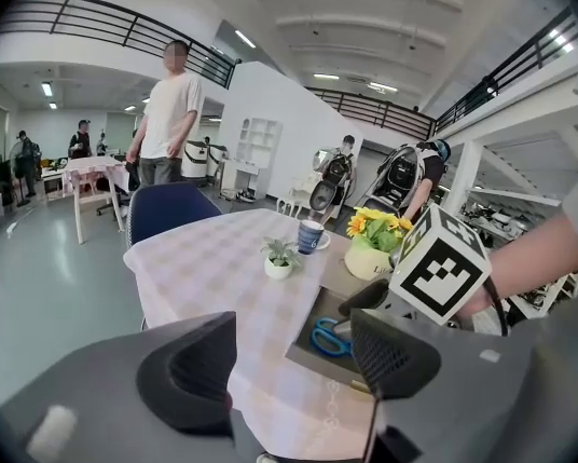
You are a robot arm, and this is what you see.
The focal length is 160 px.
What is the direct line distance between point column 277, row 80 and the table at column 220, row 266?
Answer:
4.59 m
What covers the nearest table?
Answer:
A pale checked tablecloth
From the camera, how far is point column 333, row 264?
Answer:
0.37 m
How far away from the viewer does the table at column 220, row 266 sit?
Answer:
0.34 m
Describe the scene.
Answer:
A gripper faces a table with a pale checked cloth, holding a small potted plant, a blue cup, yellow flowers and a tray with blue-handled scissors. A hand-held device with a black-and-white marker cube is at the right. Several people stand in the large, bright room behind, some wearing backpack-like gear.
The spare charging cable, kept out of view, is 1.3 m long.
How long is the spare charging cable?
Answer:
1.3 m
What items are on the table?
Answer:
Small potted plant, blue cup, yellow flowers in a pot, tray, blue-handled scissors
